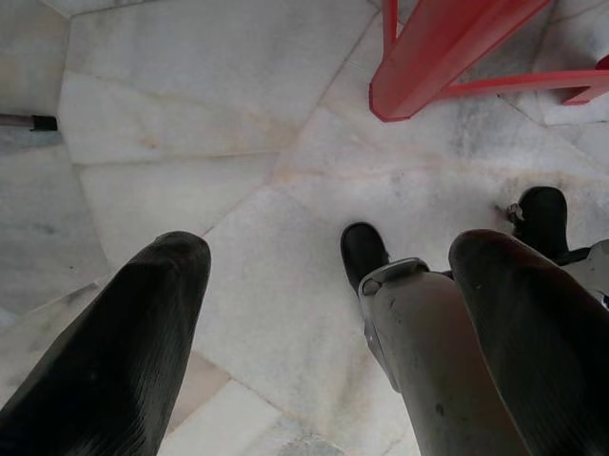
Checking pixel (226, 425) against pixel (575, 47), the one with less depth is pixel (575, 47).
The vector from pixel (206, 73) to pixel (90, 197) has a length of 28.6 cm.
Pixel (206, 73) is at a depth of 62.6 cm.
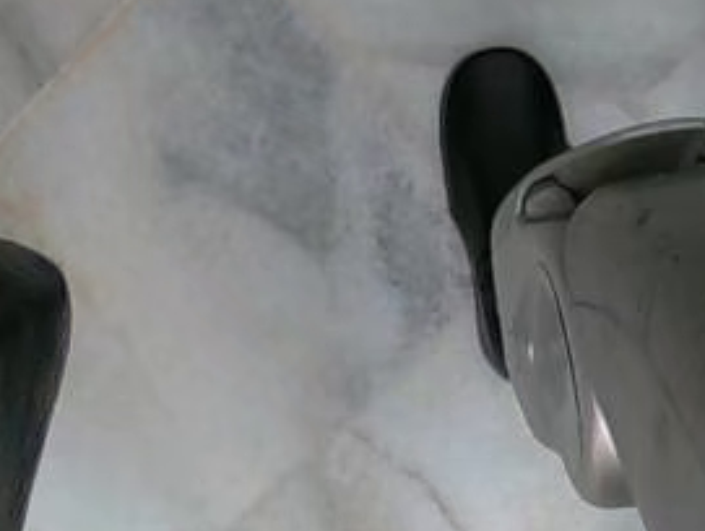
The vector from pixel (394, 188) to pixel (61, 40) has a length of 21.3 cm.
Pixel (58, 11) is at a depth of 61.1 cm.
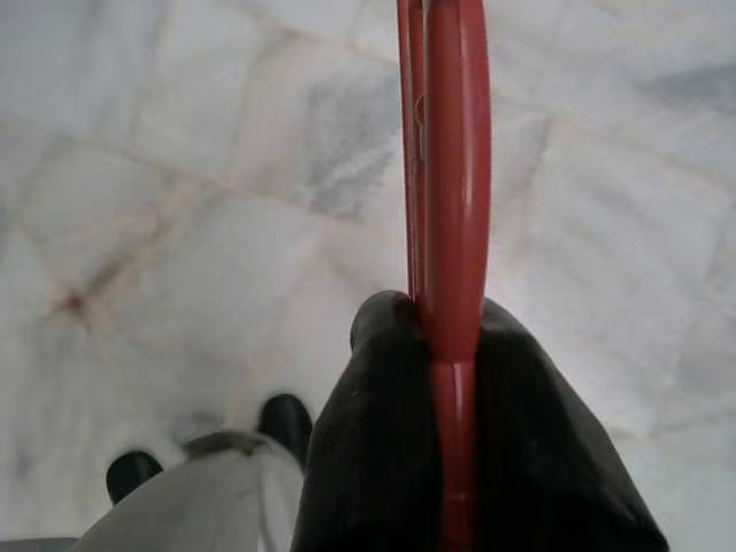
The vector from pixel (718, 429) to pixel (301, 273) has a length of 60.7 cm.
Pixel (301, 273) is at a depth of 63.1 cm.
